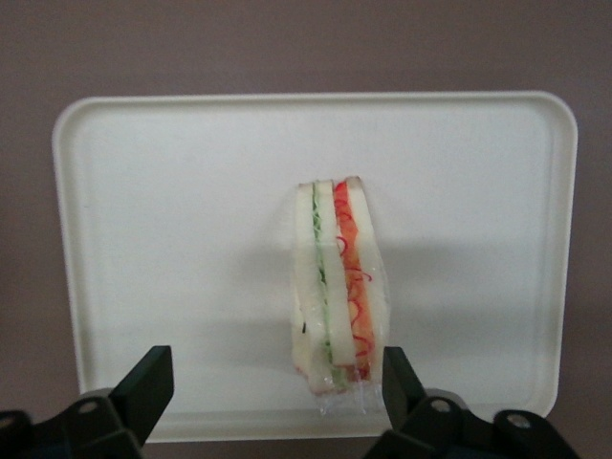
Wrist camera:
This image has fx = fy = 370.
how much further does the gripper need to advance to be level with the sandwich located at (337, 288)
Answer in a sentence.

The along-axis distance from the fingertips to the sandwich located at (337, 288) works out to 45mm.

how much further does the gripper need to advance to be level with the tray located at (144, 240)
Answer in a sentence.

The along-axis distance from the fingertips to the tray located at (144, 240) works out to 128mm.

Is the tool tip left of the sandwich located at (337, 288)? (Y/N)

Y

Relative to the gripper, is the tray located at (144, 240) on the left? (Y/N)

Y

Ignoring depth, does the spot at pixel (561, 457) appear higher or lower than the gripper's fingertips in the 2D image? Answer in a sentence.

In the 2D image, the spot at pixel (561, 457) appears lower than the gripper's fingertips.

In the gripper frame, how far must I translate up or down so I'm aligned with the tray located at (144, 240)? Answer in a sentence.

In the gripper's frame, the vertical correction needed to align with the tray located at (144, 240) is 27mm up.

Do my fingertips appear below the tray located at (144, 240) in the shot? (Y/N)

Y.

